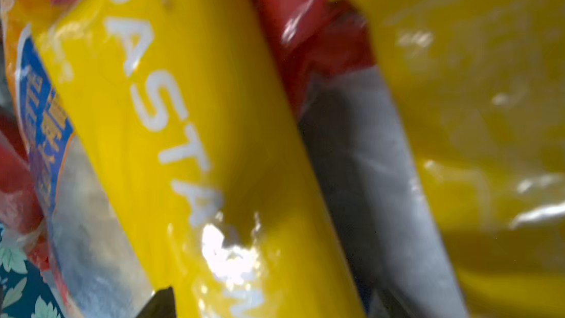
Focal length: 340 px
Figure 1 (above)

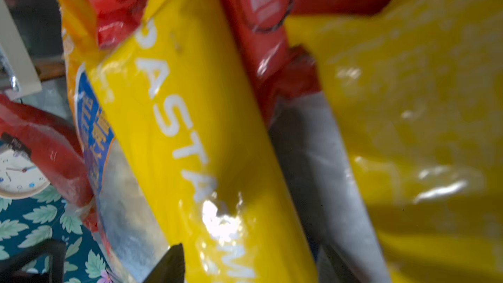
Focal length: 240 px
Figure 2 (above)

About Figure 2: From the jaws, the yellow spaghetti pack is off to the left as seen in the photo.
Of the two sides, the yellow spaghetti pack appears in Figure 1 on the left.
